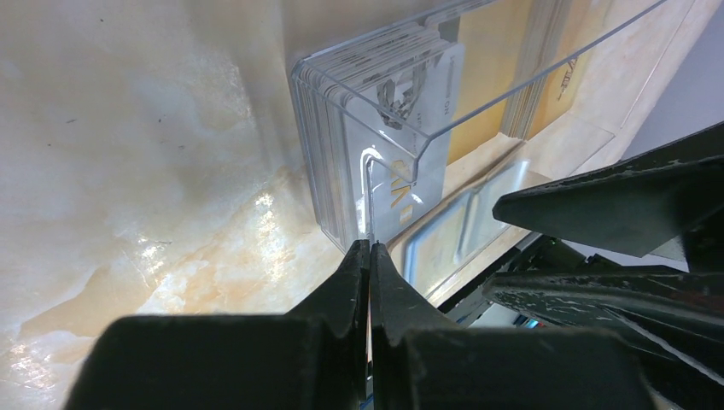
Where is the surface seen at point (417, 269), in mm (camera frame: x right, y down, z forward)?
(38, 50, 287)

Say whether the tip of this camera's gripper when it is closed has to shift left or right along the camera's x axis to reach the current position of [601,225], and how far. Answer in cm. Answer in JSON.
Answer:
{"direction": "right", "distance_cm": 8.8}

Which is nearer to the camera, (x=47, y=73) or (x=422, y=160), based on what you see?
(x=47, y=73)

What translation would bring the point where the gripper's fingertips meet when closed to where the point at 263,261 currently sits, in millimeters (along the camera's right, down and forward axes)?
(-50, 8, 26)

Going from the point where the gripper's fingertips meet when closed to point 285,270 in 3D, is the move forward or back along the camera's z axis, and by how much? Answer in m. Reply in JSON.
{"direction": "forward", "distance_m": 0.041}

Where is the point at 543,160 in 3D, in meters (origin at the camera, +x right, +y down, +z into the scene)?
(0.180, -0.046, 0.377)

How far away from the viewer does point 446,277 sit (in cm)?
35.2

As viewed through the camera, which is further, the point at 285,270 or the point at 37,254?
the point at 285,270

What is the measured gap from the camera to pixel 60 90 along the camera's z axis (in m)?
0.089

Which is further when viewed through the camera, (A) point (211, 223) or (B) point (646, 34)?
(B) point (646, 34)

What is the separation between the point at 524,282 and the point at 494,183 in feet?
0.679

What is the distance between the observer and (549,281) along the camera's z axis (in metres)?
0.114

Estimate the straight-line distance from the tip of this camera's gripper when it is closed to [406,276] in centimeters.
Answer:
13.7

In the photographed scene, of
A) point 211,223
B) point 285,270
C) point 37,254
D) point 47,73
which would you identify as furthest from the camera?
point 285,270

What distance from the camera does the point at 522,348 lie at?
31mm

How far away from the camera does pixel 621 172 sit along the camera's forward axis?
0.403 feet

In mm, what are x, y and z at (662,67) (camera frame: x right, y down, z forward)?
(405, -189, 500)

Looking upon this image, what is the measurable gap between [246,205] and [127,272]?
4.7 cm

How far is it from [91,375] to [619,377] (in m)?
0.044

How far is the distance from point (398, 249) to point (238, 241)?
121mm

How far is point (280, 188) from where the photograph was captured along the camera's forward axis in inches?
6.15

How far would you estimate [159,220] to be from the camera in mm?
126

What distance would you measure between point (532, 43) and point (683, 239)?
0.116 meters

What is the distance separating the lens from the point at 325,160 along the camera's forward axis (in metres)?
0.142

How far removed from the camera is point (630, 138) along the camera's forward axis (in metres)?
0.642

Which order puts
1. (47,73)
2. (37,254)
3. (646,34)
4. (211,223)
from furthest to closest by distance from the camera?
(646,34), (211,223), (37,254), (47,73)

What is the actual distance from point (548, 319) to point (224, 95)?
0.131 m
